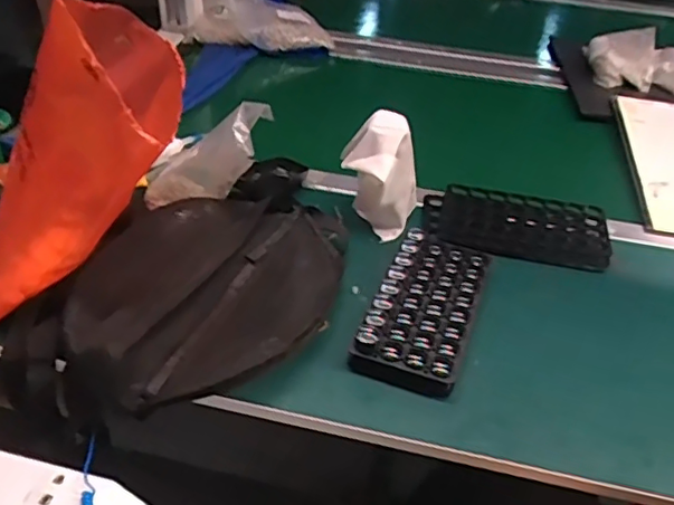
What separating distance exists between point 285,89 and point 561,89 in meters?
0.511

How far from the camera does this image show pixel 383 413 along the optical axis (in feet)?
1.771

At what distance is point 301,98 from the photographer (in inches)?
49.46

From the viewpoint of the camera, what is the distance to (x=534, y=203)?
78.0 cm

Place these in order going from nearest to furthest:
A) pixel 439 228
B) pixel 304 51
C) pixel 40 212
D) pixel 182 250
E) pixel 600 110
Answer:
pixel 40 212
pixel 182 250
pixel 439 228
pixel 600 110
pixel 304 51

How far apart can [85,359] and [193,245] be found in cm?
16.4

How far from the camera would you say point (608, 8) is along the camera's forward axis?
1623 mm

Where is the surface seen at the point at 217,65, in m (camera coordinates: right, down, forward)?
(-0.224, -0.351, 1.185)

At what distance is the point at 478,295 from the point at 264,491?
701 mm

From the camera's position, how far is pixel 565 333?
2.037ft

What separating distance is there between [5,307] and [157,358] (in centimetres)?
15.4

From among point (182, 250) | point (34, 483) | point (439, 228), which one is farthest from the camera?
point (439, 228)

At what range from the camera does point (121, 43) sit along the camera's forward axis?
0.646 m

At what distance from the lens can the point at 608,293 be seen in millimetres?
674

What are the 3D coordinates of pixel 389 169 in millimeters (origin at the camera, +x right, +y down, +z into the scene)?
(58, -91, 689)

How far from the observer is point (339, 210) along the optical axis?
30.05 inches

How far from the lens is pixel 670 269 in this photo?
0.715 m

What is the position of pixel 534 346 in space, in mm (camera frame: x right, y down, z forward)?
(192, 91, 606)

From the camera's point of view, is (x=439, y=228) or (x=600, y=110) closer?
(x=439, y=228)

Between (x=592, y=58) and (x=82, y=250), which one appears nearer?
(x=82, y=250)

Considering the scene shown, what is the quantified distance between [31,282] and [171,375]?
6.54 inches

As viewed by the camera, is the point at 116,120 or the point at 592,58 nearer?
the point at 116,120

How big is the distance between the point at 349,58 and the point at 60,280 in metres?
0.748
